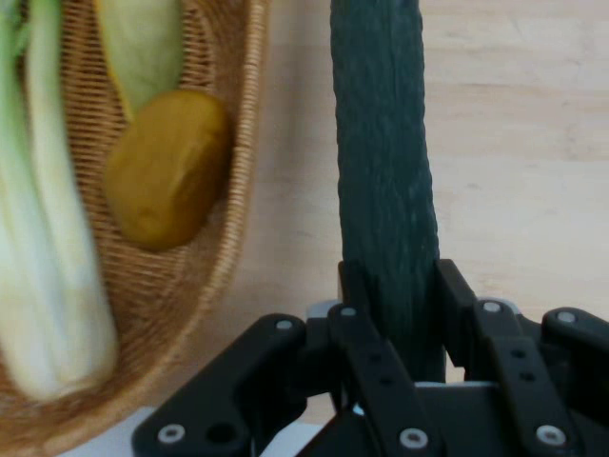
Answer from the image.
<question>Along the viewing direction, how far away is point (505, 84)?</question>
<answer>Approximately 36.4 centimeters.</answer>
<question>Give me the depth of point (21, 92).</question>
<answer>It's 34.7 centimeters away.</answer>
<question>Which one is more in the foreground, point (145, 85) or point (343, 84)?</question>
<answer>Point (343, 84) is in front.</answer>
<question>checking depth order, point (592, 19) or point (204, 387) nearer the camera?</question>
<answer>Point (204, 387), I think.</answer>
